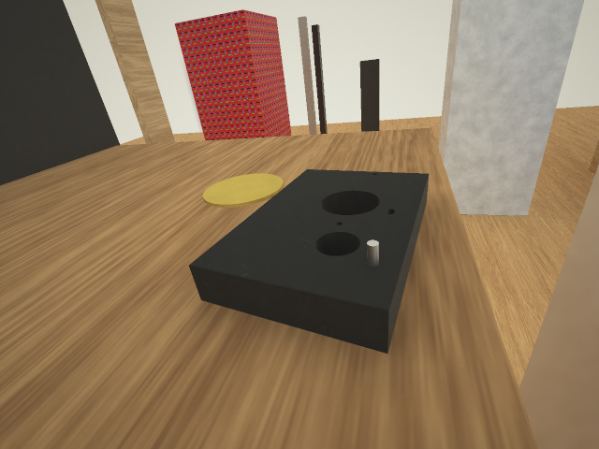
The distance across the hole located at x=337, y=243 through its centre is 2.9 cm.
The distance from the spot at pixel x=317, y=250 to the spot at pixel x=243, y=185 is 22.5 cm.
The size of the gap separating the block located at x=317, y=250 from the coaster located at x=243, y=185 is 3.9 cm.
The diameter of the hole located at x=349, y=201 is 4.7 cm.
